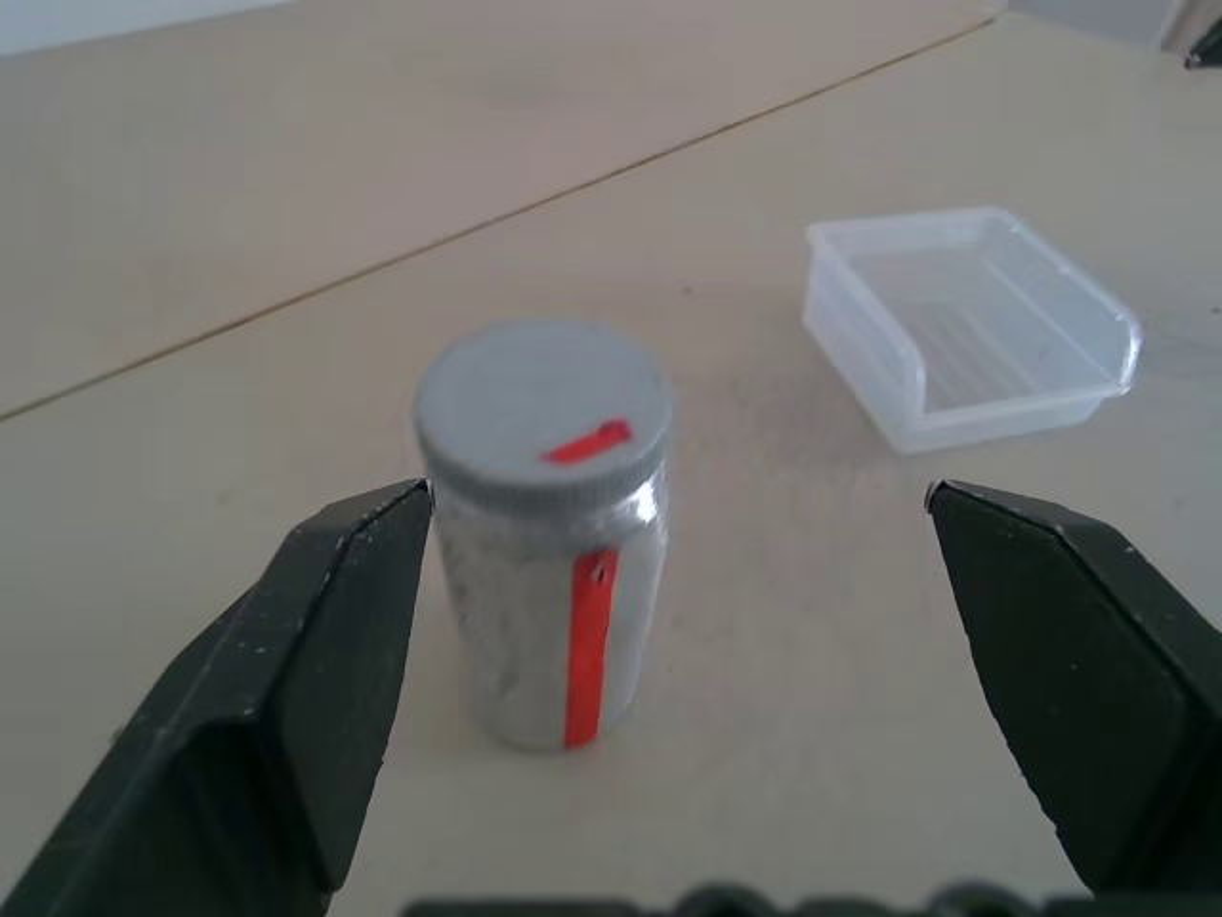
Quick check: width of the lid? 4.6 cm
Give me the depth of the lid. 13.5 cm
